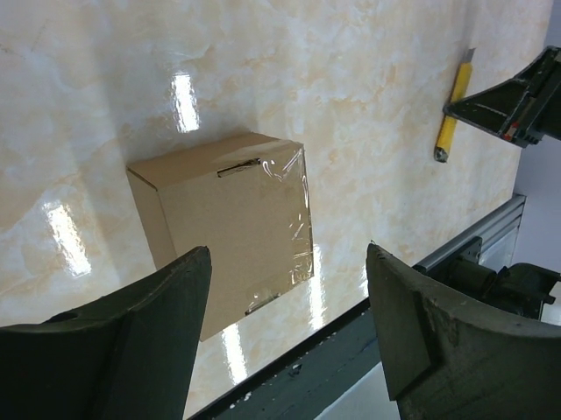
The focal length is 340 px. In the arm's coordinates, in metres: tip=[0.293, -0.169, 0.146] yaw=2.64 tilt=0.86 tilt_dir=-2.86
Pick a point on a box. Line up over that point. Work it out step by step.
Box: at (230, 196)
Going straight down, the gripper lands at: (212, 215)
Gap right in the picture ≈ 0.013 m
Gap up in the picture ≈ 0.009 m
Picture right, in the arm's axes = (cos(yaw), sin(yaw)) = (cos(2.64), sin(2.64)) = (-0.877, 0.481)
Picture up, in the arm's axes = (-sin(yaw), cos(yaw)) = (-0.481, -0.877)
Move = gap right × picture right + gap up × picture up = 0.013 × (-0.877, 0.481) + 0.009 × (-0.481, -0.877) = (-0.016, -0.002) m
New position = tip + move = (0.293, -0.169) + (-0.016, -0.002) = (0.277, -0.171) m
Distance to move = √((-0.016)² + (-0.002)²) = 0.016 m
Already lined up (within 0.02 m)? 0.016 < 0.02, so yes
